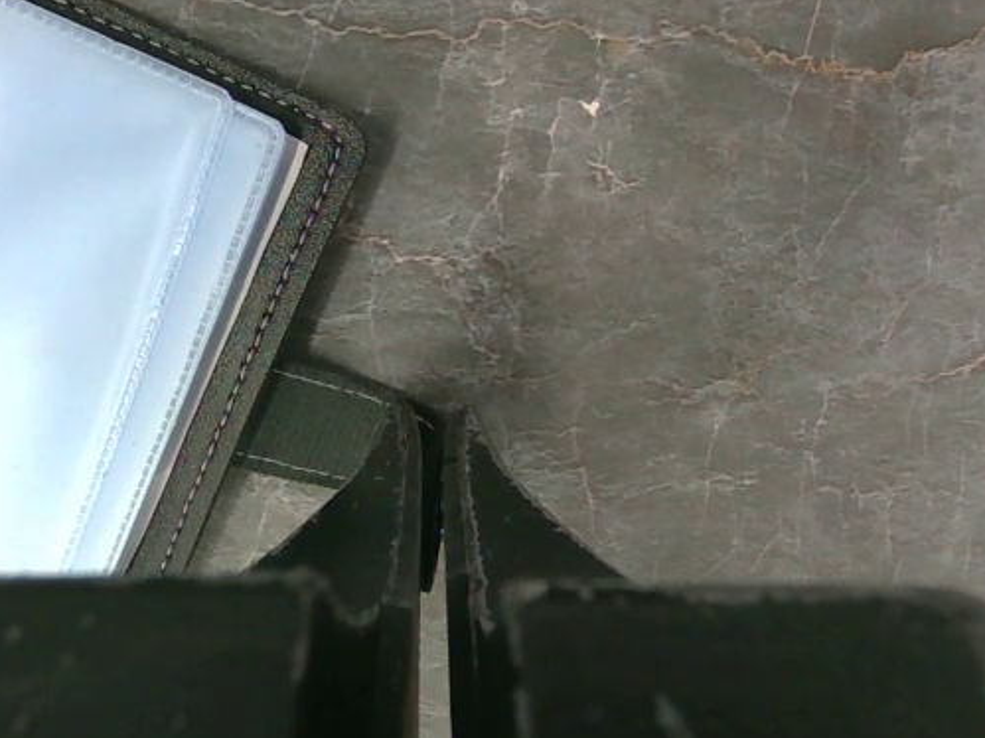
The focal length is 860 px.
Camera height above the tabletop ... 0.145 m
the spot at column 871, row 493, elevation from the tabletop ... 0.000 m
